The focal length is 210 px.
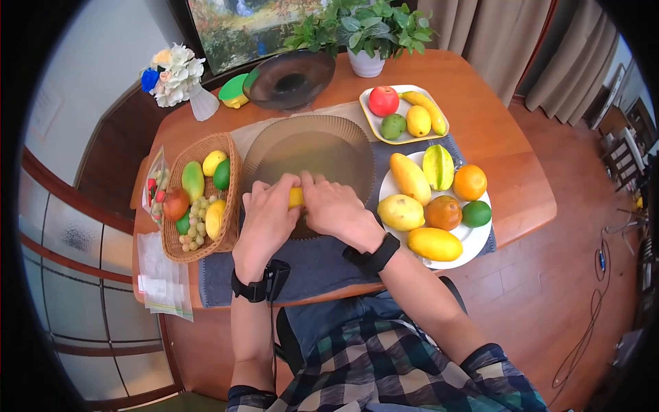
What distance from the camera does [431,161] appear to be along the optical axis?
0.40 m

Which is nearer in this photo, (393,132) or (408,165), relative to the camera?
(408,165)

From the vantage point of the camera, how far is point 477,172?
0.34 meters

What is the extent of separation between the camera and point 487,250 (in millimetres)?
373

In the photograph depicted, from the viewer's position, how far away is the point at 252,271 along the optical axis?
0.25 meters

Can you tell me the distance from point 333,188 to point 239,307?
242 millimetres

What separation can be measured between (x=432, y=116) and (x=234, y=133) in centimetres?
51.0

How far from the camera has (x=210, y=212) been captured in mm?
366

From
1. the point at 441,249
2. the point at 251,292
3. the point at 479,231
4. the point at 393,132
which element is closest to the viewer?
the point at 251,292

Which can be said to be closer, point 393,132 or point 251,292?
point 251,292

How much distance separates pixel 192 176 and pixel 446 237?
56.2 cm

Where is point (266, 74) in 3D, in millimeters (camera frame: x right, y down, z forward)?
(-221, -373, 502)

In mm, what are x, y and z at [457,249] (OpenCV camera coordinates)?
(199, 80, 327)

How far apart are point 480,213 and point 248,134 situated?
22.90 inches

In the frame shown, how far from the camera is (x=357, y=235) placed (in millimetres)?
275

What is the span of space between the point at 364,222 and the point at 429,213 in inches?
6.11

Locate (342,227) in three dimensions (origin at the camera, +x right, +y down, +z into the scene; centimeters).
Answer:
(-0.1, 3.2, 27.9)

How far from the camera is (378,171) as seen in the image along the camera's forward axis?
470 mm

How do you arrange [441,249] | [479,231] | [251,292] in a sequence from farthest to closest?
[479,231], [441,249], [251,292]

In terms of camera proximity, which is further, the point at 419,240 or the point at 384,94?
the point at 384,94

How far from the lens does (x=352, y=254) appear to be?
0.31 metres

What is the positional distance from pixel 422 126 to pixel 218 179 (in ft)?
1.53

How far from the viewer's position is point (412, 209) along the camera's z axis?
0.34m
